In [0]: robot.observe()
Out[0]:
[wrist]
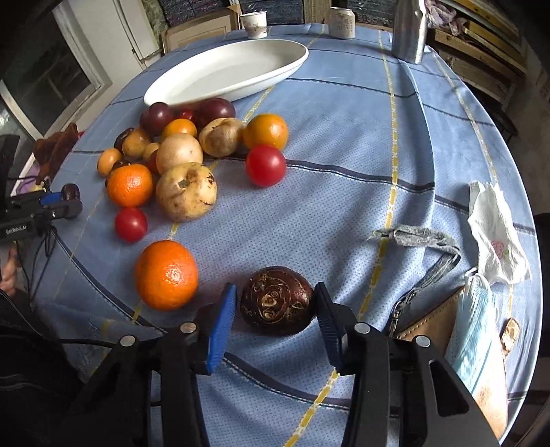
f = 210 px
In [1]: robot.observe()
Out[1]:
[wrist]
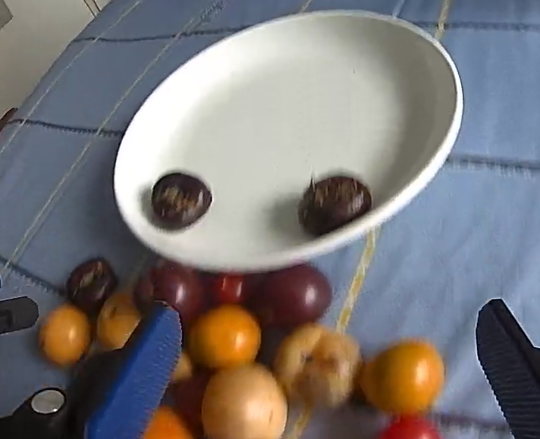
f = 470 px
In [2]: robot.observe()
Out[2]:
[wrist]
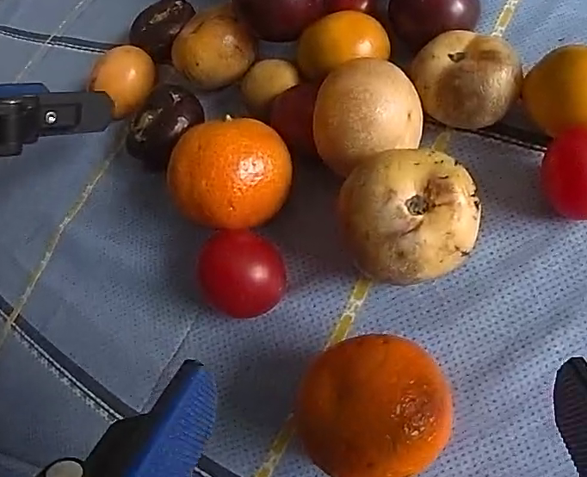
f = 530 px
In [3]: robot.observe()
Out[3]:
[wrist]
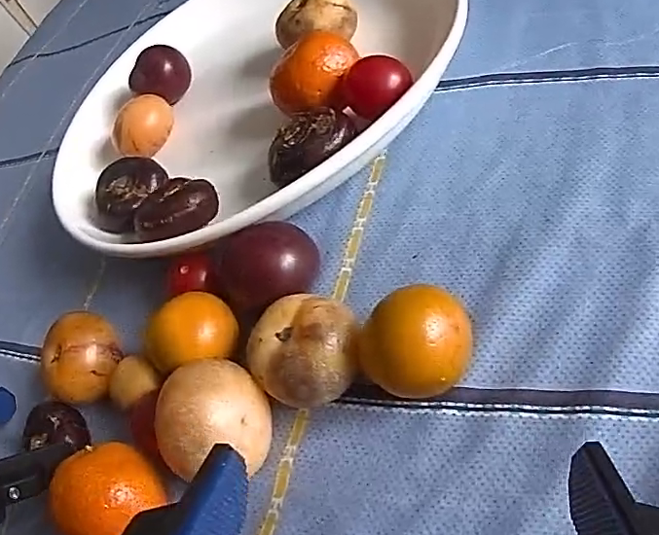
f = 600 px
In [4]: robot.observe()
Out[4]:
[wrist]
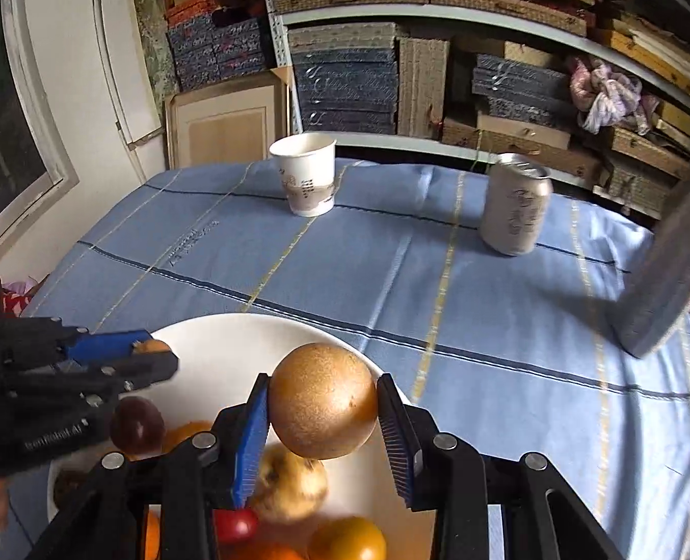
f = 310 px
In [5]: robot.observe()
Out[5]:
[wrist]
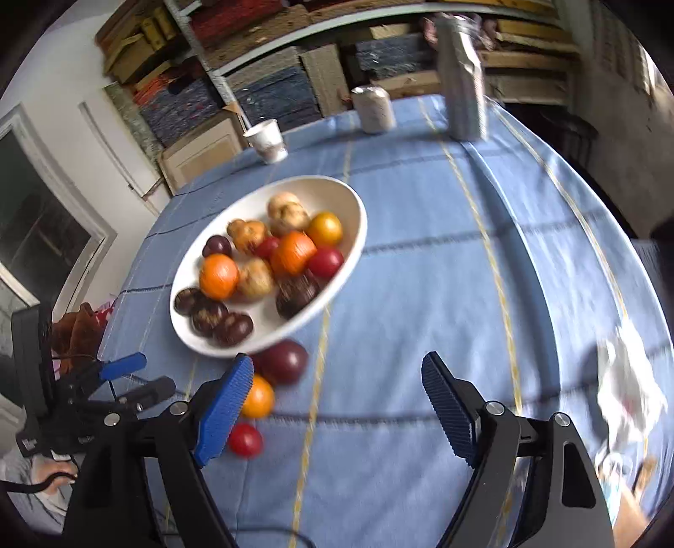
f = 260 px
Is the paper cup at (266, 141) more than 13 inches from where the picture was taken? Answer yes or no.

Yes

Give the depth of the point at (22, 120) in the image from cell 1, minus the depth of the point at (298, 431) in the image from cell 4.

17.3 inches

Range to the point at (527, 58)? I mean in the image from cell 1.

12.5 inches

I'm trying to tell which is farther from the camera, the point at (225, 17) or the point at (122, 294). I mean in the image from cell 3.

The point at (225, 17)

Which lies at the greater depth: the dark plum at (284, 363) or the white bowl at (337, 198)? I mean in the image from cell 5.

The white bowl

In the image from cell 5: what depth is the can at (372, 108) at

14.7 inches

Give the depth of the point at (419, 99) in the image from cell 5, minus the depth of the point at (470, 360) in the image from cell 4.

8.6 inches

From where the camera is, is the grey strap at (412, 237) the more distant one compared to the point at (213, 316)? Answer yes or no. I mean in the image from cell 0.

Yes

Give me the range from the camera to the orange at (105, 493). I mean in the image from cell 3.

7.7 inches

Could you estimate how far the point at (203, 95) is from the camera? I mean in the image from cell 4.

42.4 inches

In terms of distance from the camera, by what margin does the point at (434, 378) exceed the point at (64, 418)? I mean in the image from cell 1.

4.5 inches

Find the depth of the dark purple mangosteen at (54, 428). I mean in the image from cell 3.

9.7 inches

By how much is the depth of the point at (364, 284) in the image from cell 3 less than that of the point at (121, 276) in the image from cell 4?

2.7 inches

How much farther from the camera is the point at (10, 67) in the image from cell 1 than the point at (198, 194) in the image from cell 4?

33.0 inches

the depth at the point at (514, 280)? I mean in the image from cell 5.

7.5 inches

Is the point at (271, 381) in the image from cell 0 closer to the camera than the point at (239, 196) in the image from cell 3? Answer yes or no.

Yes

